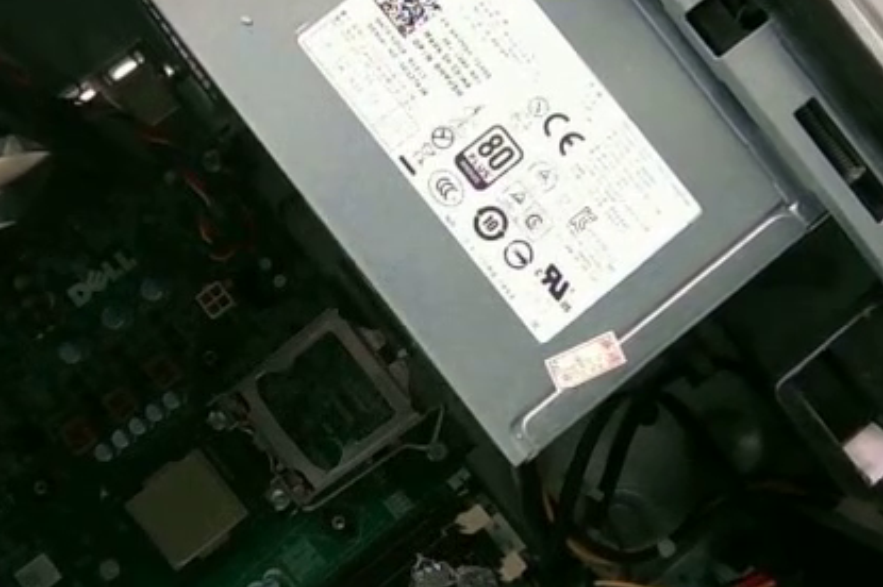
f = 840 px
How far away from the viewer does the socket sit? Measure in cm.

29.9 cm

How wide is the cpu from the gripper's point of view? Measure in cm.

3.3 cm

